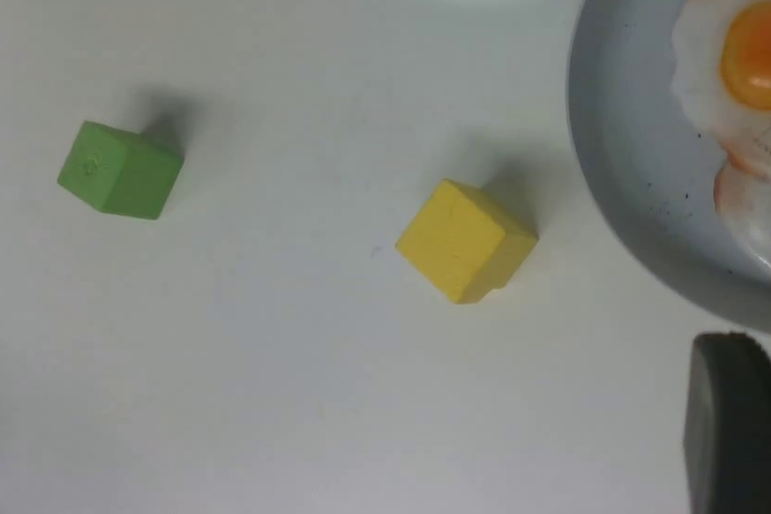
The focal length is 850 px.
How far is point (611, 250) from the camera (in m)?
0.334
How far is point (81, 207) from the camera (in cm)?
45.1
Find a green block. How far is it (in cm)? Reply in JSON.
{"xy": [118, 174], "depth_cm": 39.3}
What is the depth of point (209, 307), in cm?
40.8
